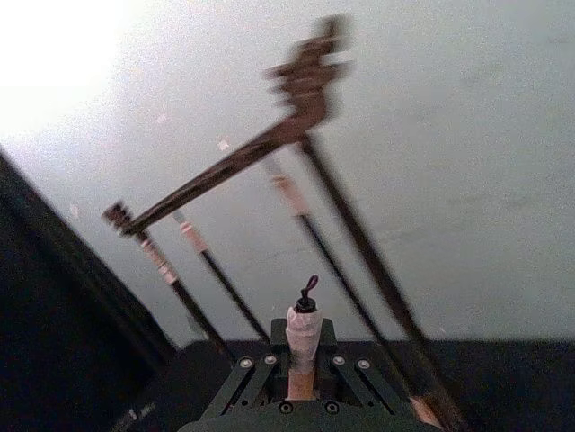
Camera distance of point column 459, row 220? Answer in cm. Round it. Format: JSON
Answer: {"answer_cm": 36}
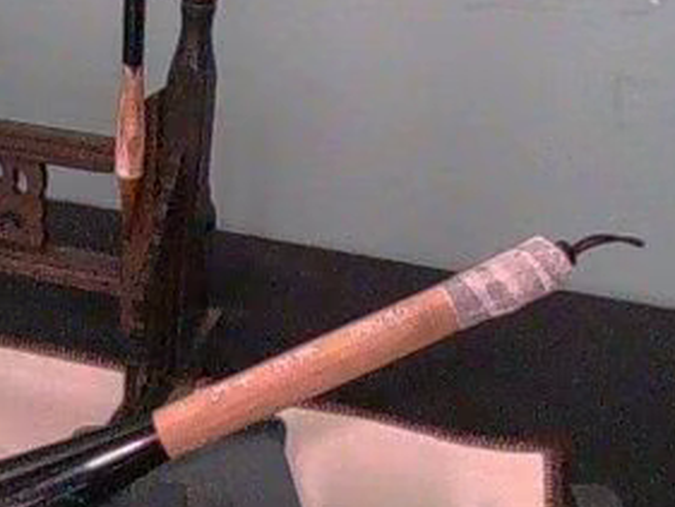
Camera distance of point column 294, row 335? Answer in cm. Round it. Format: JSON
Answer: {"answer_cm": 43}
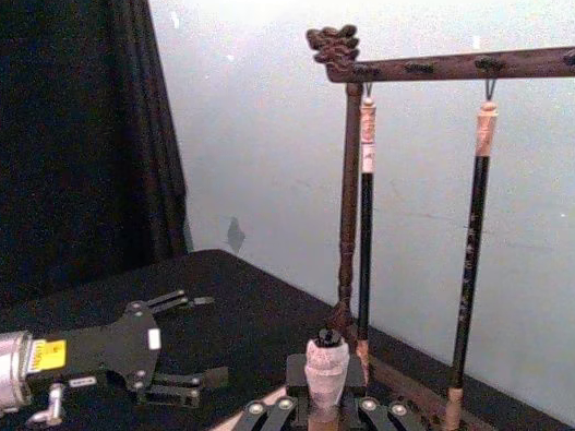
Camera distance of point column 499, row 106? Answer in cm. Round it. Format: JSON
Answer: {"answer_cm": 39}
